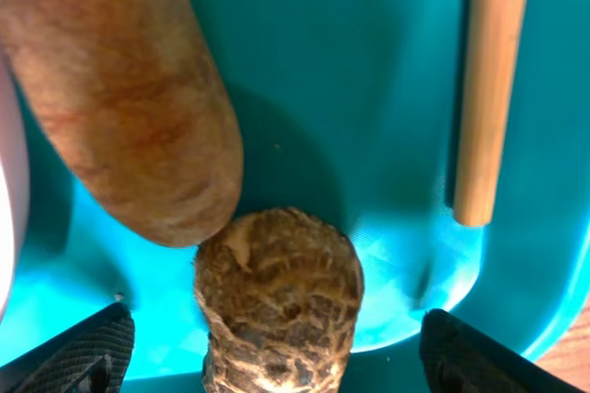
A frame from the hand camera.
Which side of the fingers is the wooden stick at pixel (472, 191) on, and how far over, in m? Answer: Roughly 0.043m right.
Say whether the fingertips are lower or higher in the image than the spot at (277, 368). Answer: The fingertips are higher in the image.
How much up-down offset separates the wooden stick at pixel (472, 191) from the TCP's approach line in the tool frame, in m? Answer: 0.040m up relative to the gripper axis.
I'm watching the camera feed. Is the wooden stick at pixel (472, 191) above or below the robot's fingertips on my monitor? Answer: The wooden stick at pixel (472, 191) appears above the robot's fingertips in the frame.
